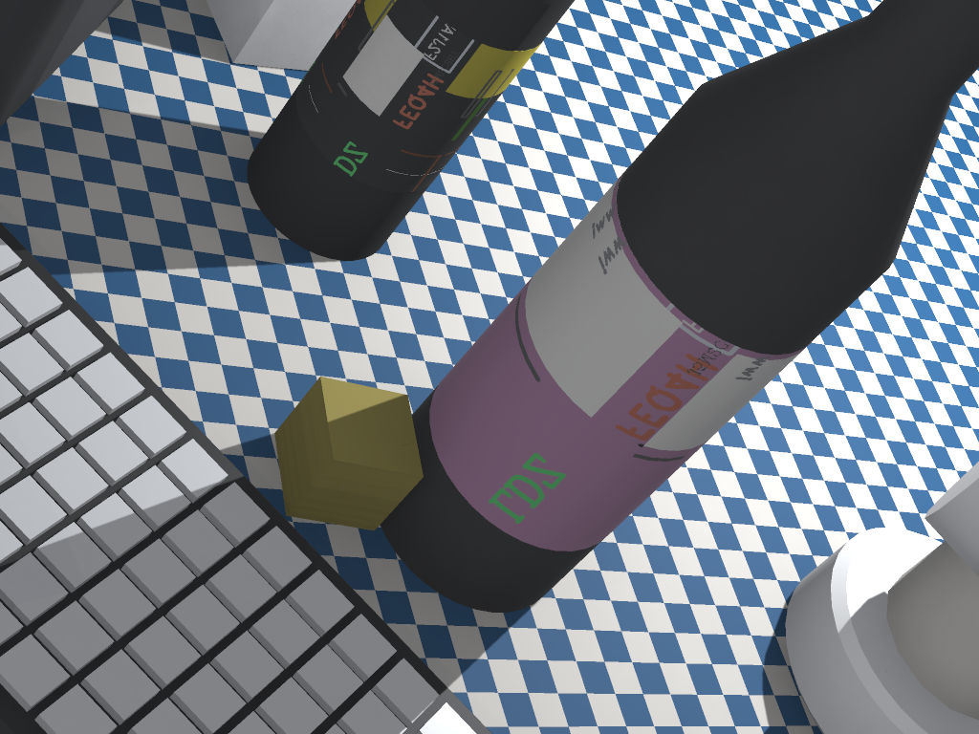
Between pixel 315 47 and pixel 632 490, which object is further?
pixel 315 47

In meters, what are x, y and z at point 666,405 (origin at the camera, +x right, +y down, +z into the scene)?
(0.053, 0.012, 0.601)

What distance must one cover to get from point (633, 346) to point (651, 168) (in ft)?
0.171

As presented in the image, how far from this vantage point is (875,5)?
111.3cm

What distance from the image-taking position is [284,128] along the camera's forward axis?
0.727 m

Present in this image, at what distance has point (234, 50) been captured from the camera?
78.0 cm

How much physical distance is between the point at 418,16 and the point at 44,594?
0.231m

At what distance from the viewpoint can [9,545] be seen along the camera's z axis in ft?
1.873

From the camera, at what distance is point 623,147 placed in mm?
894

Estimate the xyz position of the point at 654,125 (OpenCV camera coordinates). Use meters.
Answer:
(0.075, -0.110, 0.918)

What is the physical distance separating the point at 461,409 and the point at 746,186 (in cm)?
13.6

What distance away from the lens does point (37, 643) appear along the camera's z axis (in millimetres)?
557

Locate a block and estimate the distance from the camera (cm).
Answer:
[347, 454], 64.1 cm

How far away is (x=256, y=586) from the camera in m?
0.610

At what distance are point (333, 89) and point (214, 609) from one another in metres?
0.200

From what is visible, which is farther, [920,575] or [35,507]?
[920,575]

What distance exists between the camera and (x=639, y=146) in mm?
901

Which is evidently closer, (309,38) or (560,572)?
(560,572)
